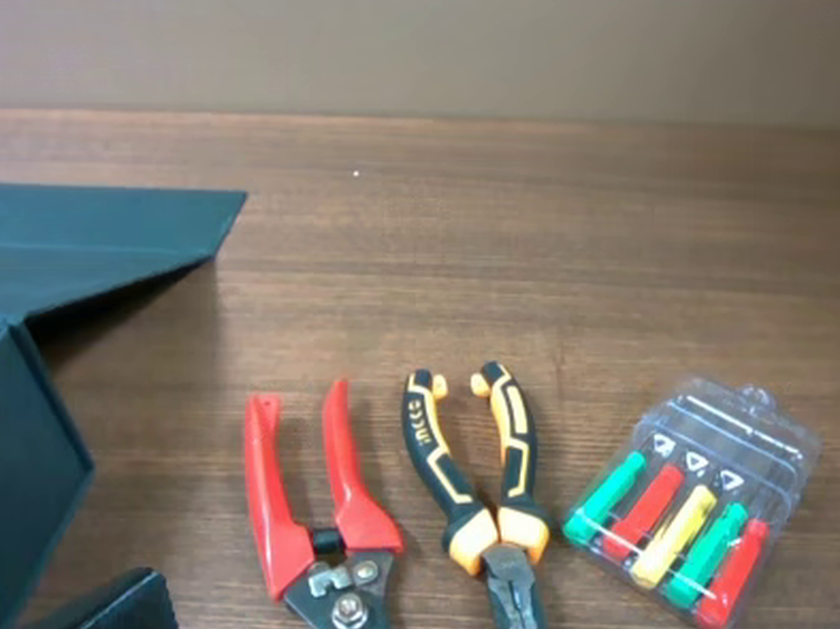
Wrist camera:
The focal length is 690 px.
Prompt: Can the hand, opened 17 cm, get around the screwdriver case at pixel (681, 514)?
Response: Yes

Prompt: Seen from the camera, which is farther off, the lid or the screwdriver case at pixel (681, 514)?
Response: The lid

